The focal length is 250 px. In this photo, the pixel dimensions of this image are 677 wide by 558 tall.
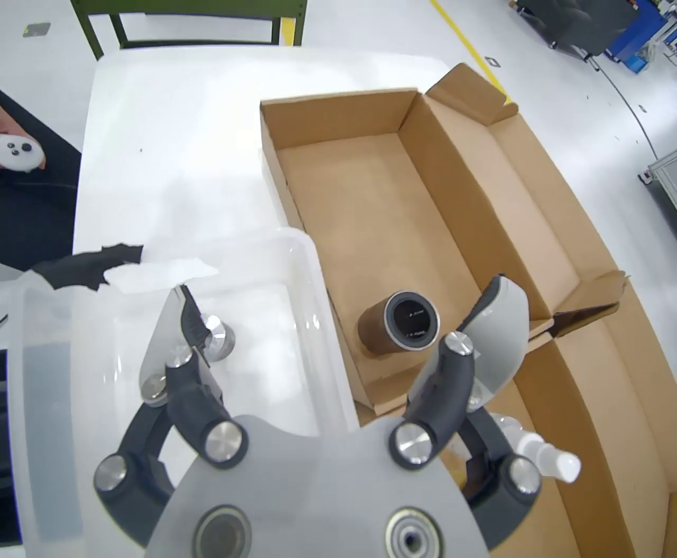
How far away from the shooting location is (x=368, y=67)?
1.392 ft

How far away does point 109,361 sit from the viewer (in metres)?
0.223

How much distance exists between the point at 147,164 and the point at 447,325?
15.84 inches

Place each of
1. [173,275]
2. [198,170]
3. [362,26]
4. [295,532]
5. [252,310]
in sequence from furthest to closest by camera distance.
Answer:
[362,26] > [198,170] > [252,310] > [173,275] > [295,532]

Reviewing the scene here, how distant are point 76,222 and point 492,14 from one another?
3434 millimetres

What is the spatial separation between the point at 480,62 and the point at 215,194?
7.441ft

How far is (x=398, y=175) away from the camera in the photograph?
0.346 m

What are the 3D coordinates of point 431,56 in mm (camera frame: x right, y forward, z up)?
(672, 1555, 1367)

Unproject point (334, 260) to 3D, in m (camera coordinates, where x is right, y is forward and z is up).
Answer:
(0.005, 0.289, 0.008)

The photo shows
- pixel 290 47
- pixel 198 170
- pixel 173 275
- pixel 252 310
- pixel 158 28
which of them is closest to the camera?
pixel 173 275

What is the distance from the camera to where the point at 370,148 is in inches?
13.94

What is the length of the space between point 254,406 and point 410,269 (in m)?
0.220

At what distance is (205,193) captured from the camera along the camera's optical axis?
0.297 metres

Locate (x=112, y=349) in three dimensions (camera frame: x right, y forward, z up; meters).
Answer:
(-0.199, 0.226, -0.076)

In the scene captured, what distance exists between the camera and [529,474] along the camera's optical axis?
63 millimetres

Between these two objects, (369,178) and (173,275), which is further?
(369,178)

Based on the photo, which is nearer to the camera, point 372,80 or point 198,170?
point 198,170

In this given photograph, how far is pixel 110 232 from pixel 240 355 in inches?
7.60

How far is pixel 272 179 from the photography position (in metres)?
0.318

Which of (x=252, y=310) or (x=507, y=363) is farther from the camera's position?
(x=252, y=310)

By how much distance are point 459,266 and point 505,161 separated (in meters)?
0.227

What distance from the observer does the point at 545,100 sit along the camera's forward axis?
5.471ft

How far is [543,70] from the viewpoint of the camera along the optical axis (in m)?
1.856
